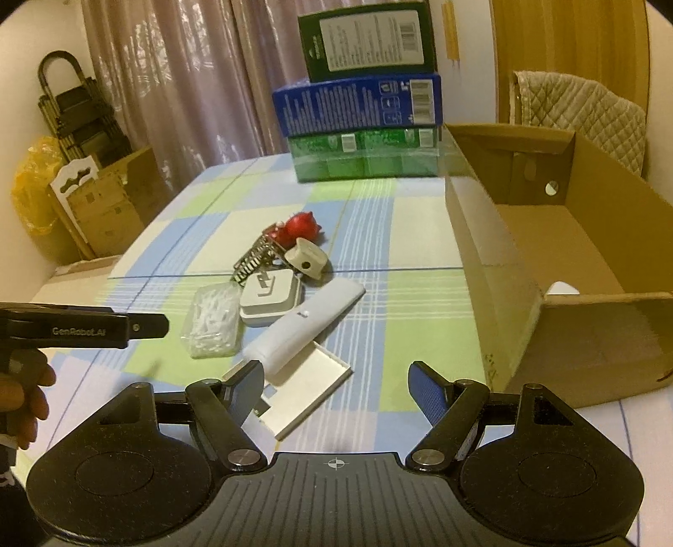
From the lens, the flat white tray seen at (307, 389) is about 26.3 centimeters away.
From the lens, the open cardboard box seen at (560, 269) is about 31.0 centimeters away.
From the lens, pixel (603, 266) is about 29.5 centimeters away.
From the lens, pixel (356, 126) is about 48.0 centimeters away.
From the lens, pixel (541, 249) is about 33.9 centimeters away.
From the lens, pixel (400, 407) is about 23.7 centimeters away.
